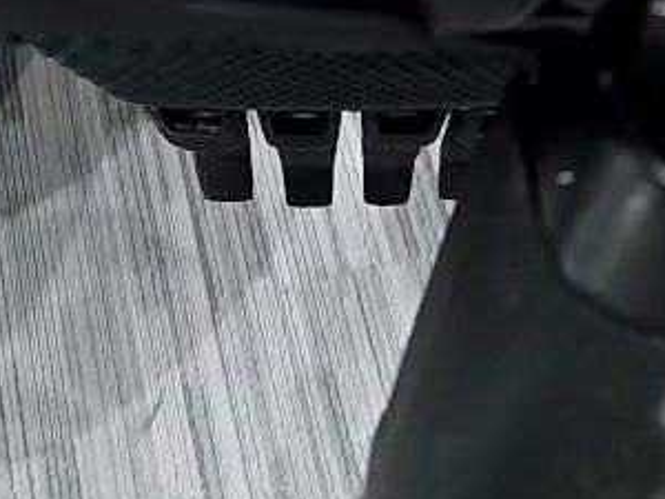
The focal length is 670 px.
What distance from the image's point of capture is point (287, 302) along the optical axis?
62.2 cm

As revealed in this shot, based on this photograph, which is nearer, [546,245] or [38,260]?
[546,245]

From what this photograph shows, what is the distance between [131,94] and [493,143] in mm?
51

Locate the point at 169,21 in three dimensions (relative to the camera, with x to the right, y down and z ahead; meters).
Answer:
(-0.014, -0.020, 0.061)

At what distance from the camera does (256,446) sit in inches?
23.00

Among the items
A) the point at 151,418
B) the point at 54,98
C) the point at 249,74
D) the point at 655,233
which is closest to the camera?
the point at 655,233

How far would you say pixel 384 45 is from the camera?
0.062 metres

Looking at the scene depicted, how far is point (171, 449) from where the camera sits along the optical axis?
1.933 ft

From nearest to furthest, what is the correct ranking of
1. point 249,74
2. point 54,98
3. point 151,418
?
point 249,74 → point 151,418 → point 54,98

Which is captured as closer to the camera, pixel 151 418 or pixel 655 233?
pixel 655 233

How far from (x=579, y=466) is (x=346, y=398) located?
1.796 ft

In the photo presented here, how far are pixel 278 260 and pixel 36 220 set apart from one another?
237 millimetres

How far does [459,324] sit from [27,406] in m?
0.629

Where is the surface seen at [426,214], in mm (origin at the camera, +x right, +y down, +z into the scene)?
(90, -33, 638)

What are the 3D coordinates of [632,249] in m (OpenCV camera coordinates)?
(0.021, 0.000, 0.046)

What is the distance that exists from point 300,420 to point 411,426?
1.754 ft

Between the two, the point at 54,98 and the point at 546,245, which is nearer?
the point at 546,245

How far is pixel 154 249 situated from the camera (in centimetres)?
64.6

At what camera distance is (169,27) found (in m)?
0.063

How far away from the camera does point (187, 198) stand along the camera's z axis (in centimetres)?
65.8

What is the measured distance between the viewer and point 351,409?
58.8cm

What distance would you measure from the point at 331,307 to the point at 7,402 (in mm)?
302

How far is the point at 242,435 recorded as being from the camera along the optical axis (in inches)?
23.15
